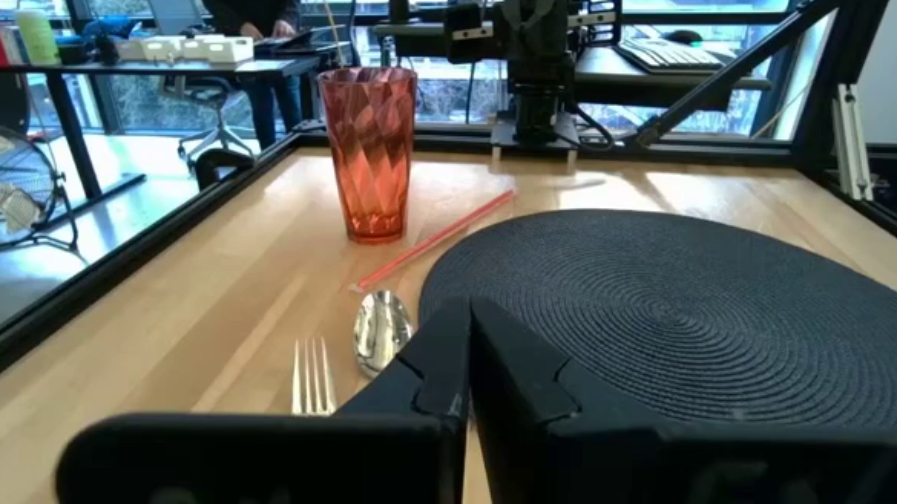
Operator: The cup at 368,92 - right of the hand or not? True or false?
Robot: false
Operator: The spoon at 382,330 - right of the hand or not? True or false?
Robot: false
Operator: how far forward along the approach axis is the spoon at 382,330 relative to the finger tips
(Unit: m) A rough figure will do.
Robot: 0.21m in the pointing direction.
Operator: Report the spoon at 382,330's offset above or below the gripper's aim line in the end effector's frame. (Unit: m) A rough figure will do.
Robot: You'd move 0.13m down.
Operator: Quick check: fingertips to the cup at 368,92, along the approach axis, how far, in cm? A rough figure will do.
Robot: About 36cm along the axis.
